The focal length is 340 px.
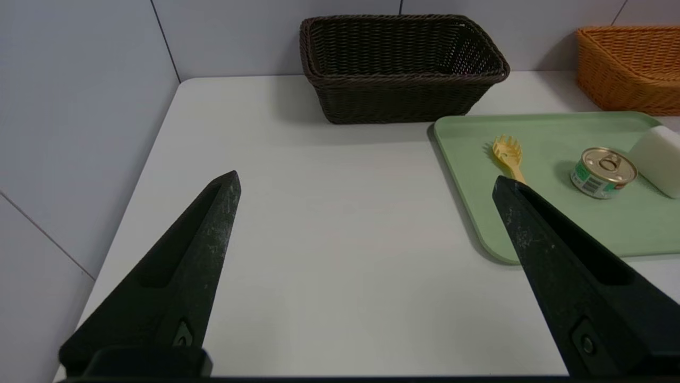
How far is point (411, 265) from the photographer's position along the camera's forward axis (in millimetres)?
378

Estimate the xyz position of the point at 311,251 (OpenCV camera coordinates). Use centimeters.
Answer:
(-3.2, 6.5, 38.9)

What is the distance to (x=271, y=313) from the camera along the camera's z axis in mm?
340

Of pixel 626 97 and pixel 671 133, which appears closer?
pixel 671 133

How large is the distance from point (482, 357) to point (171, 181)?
0.422 meters

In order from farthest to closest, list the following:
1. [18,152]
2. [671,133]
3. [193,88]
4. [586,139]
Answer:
[193,88] → [586,139] → [671,133] → [18,152]

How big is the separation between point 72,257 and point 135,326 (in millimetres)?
364

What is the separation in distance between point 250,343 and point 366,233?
0.172 meters

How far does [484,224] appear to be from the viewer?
41.5 centimetres

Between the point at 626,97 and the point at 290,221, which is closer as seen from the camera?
the point at 290,221

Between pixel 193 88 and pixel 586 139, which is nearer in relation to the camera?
pixel 586 139

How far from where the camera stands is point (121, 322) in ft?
0.217

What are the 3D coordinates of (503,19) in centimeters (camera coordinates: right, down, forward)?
(29.4, -31.0, 60.6)

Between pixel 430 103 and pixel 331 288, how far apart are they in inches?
12.53

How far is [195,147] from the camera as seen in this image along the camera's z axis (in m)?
0.508

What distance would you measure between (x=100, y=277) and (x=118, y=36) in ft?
1.001

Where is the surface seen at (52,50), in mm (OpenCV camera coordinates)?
(-276, -138, 326)

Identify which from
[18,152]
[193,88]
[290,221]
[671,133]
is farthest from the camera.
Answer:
[193,88]

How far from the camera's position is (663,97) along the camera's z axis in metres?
0.534

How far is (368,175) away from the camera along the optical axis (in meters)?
0.472

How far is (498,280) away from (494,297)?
0.022 meters

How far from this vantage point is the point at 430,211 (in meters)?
0.431

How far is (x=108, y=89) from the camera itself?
415mm
